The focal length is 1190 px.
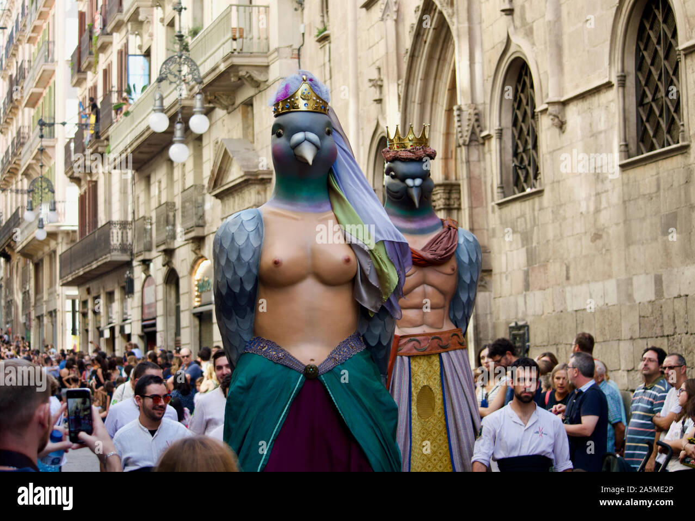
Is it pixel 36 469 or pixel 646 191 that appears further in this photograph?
pixel 646 191

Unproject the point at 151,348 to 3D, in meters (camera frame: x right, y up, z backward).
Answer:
(-5.32, -2.39, -32.30)

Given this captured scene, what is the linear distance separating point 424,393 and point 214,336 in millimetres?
20209

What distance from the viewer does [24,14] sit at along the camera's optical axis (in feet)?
188

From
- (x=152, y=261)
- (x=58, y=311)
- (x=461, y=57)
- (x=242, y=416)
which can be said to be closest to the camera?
(x=242, y=416)

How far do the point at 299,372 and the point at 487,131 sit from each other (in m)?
11.0

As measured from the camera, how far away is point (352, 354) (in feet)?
18.2

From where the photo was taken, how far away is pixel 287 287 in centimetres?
554

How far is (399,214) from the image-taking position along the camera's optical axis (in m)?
7.77

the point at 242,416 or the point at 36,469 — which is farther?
the point at 242,416

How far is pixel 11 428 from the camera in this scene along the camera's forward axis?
3.66 metres

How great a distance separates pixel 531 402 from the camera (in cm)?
715

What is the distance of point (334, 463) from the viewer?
213 inches

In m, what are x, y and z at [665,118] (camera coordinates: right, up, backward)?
(3.21, 1.43, -12.07)

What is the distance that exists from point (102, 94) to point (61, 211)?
8.09 metres

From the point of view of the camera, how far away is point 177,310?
103 ft

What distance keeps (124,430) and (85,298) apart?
125 ft

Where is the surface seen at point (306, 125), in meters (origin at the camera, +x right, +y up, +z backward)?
(-0.19, 0.64, -5.63)

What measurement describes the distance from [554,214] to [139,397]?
25.9 feet

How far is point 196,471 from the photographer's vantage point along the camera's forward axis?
125 inches

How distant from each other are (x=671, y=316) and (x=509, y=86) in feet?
16.3

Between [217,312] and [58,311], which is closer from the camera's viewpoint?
[217,312]

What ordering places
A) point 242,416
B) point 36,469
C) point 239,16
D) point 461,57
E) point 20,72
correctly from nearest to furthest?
point 36,469, point 242,416, point 461,57, point 239,16, point 20,72
